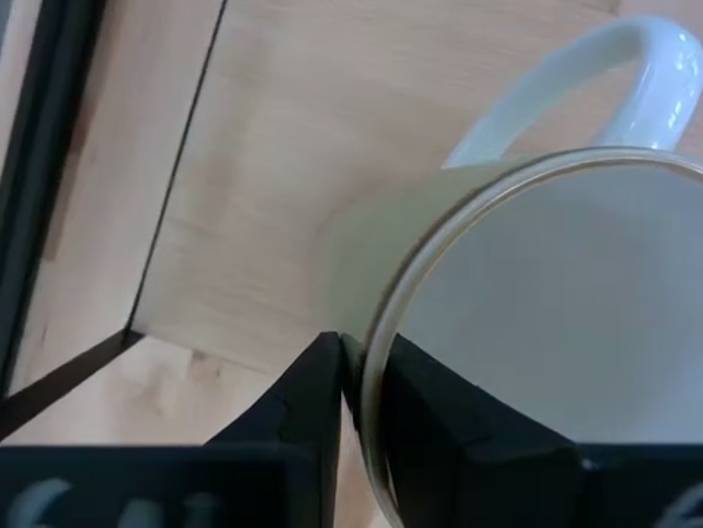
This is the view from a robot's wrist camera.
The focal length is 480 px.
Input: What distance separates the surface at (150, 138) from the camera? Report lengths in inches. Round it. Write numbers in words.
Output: nine inches
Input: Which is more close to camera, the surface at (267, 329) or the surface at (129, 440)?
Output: the surface at (267, 329)
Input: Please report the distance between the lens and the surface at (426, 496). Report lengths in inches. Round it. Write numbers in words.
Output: three inches
